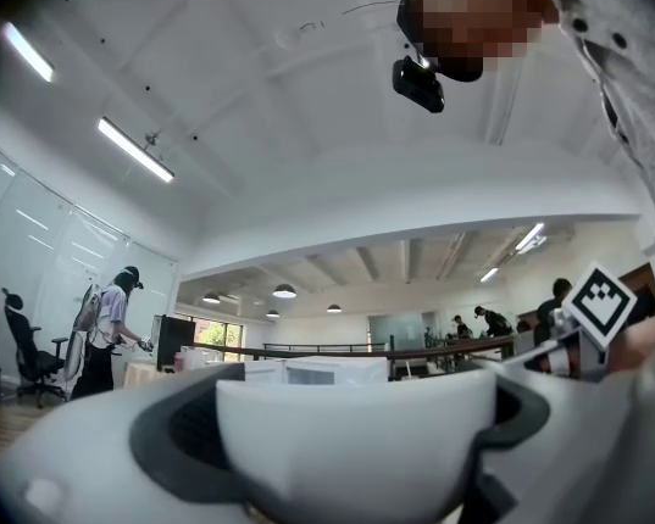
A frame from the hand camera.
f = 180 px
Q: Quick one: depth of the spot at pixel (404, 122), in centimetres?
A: About 206.1 centimetres
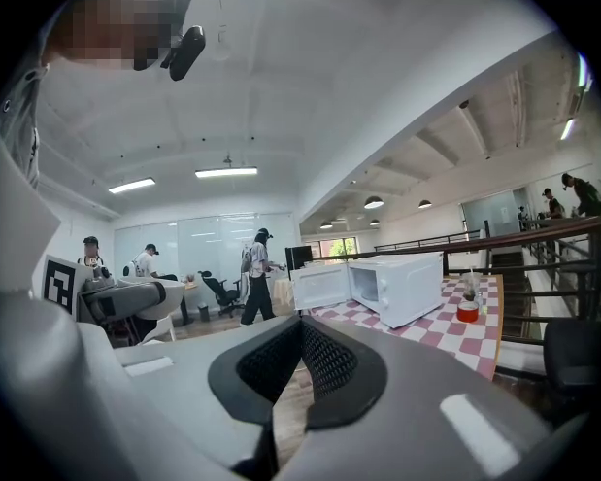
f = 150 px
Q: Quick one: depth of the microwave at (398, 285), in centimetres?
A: About 46.1 centimetres
